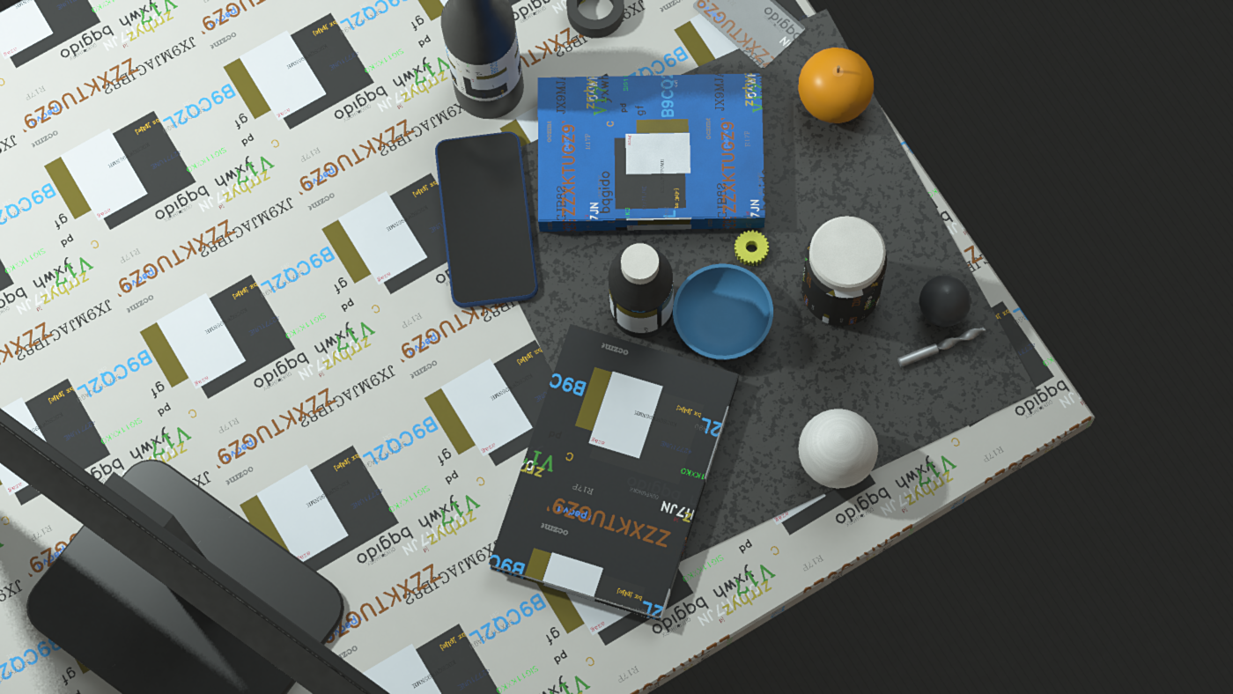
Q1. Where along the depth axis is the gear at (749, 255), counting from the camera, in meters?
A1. Around 2.22 m.

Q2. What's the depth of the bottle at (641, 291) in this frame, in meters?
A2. Approximately 2.12 m.

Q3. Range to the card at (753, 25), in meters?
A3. It's roughly 2.29 m from the lens.

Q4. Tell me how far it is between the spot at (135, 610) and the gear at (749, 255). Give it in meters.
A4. Estimated: 0.58 m.

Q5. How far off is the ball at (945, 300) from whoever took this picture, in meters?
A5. Roughly 2.17 m from the viewpoint.

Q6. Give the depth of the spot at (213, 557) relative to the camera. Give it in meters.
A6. 2.15 m.

